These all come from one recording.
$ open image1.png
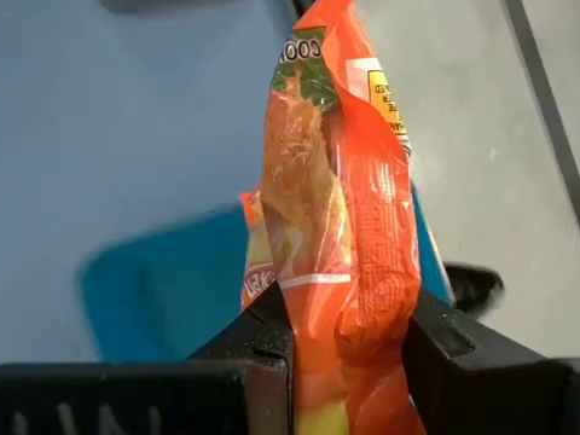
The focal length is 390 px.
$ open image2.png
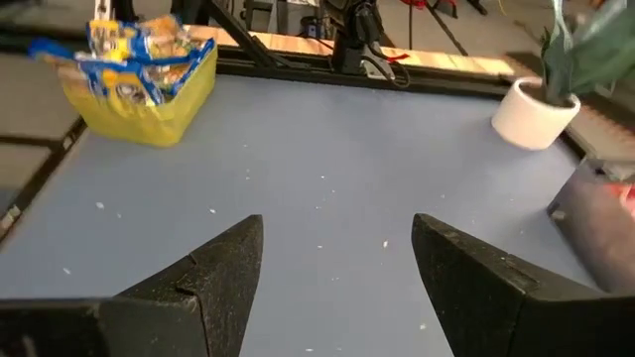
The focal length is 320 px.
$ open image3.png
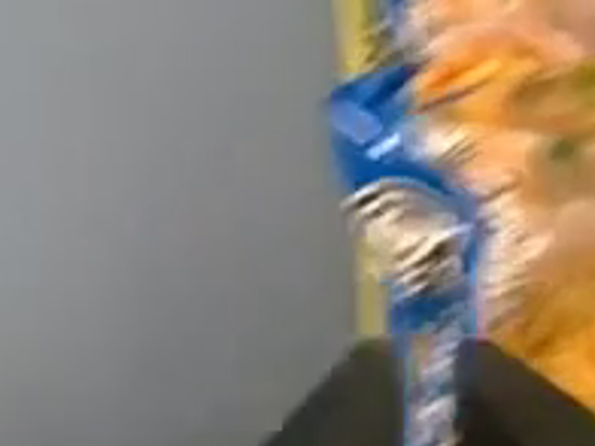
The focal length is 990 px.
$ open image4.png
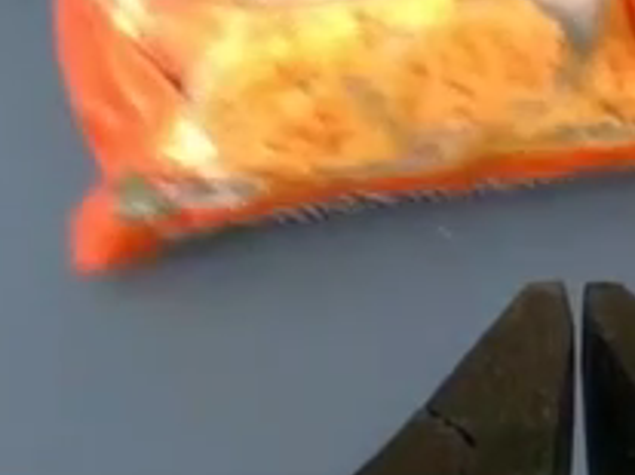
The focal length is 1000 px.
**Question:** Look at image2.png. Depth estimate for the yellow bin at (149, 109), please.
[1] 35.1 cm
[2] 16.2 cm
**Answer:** 1

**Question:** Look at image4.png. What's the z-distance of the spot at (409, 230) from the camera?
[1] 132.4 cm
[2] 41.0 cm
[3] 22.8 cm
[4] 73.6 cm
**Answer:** 3

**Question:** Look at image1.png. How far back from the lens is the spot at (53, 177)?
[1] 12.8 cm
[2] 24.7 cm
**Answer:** 2

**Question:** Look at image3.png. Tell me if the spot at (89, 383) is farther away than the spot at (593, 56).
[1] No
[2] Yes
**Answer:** 2

